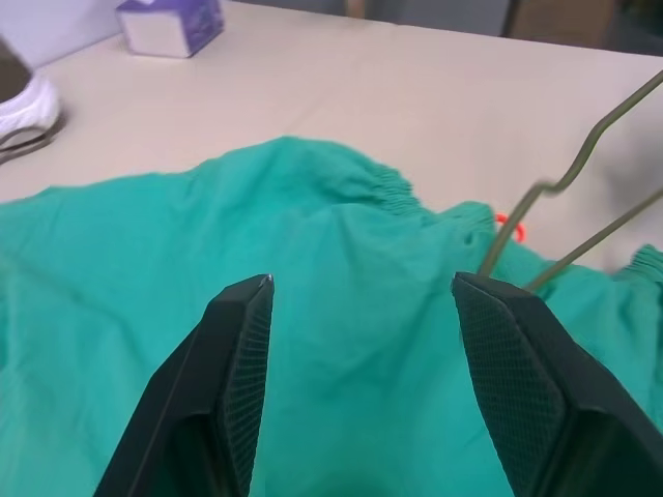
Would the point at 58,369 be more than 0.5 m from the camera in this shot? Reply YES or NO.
NO
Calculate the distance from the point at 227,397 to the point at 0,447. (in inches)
7.5
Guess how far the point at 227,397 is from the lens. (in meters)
0.063
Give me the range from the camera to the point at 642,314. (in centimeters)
21.1
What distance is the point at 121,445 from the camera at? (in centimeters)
5.8
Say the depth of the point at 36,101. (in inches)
15.1
